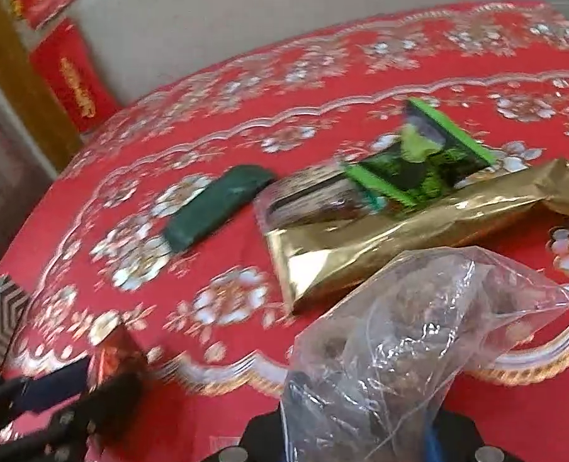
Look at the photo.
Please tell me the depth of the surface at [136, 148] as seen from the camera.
49.8 cm

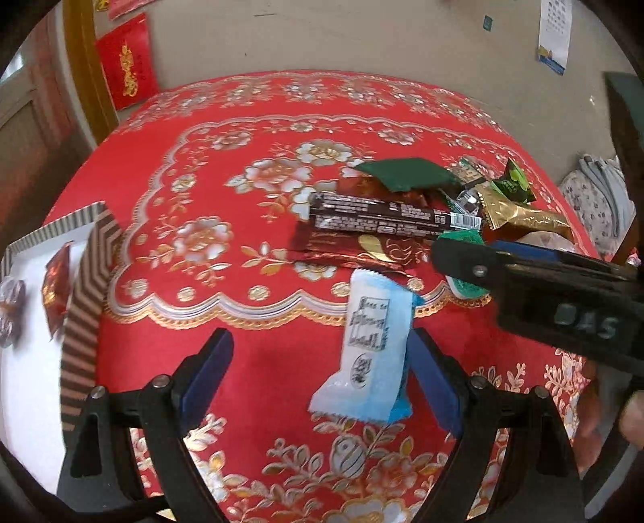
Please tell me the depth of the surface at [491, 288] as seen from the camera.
8.6 cm

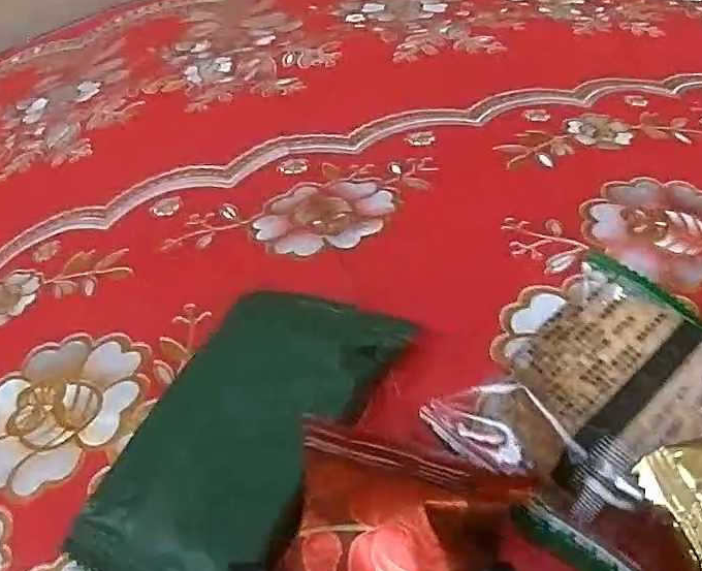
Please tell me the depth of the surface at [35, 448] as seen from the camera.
16.0 cm

